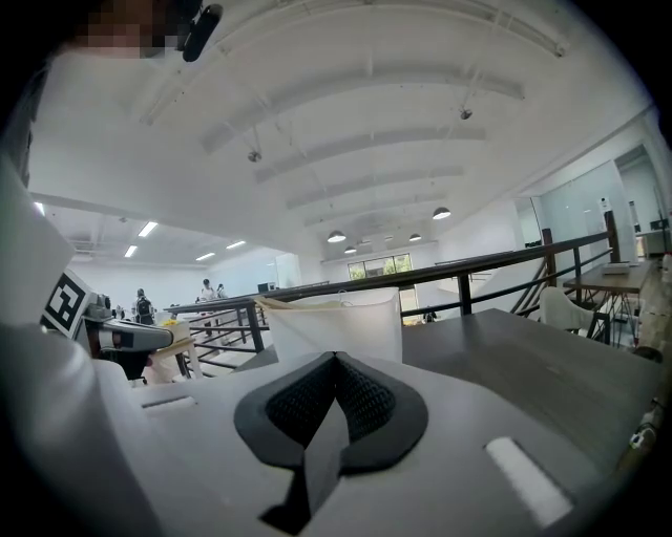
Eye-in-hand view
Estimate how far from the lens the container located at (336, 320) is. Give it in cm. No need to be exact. I'd estimate 34 centimeters.
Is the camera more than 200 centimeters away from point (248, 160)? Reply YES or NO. YES
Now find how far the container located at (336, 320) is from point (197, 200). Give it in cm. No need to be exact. About 294 centimeters.
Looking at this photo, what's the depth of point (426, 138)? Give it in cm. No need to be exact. About 263 centimeters.
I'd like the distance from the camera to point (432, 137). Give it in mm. About 2585 millimeters from the camera.
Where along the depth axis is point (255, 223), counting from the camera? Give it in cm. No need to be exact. 339 centimeters.
